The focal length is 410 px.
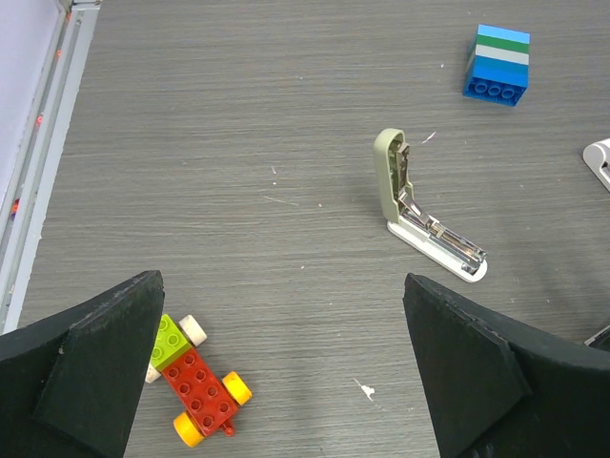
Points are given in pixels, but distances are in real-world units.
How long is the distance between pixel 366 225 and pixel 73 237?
0.991ft

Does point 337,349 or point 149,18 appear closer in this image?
point 337,349

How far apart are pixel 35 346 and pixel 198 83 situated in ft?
1.60

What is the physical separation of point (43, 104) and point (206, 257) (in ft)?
1.05

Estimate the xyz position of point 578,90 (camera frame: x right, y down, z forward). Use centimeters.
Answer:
(34.2, -17.4, 52.4)

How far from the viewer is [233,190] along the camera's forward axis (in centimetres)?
44.4

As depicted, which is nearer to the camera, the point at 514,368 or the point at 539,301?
the point at 514,368

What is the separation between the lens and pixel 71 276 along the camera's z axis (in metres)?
0.39

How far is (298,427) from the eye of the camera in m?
0.34

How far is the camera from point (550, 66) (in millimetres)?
542

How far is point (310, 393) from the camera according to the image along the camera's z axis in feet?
1.17

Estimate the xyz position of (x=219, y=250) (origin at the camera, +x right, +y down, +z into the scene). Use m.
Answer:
(-0.086, 0.022, 0.412)

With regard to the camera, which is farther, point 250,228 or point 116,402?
point 250,228

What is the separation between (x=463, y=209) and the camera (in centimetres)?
44.3

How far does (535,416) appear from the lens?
72mm

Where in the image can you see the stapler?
[429,235]

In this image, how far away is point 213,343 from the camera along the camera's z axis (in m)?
0.37

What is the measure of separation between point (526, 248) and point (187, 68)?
1.478 feet
